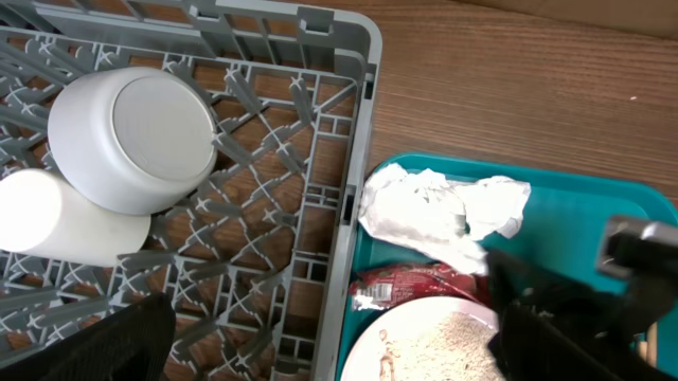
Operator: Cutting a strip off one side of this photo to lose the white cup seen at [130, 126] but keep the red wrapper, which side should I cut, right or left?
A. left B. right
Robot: A
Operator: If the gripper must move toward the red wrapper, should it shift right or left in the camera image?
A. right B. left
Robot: A
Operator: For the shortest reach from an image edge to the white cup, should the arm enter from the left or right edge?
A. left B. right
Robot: A
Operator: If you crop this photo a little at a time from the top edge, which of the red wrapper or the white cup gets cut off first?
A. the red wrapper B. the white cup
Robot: B
